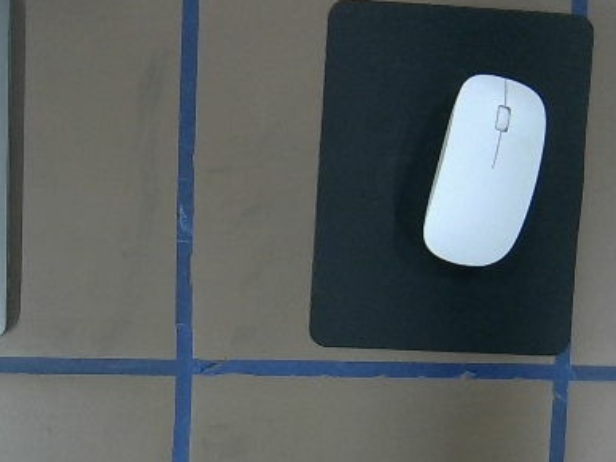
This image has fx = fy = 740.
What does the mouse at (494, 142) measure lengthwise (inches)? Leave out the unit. 4.4
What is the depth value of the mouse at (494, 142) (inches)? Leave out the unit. 17.0
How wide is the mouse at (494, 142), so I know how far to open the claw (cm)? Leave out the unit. 5.9
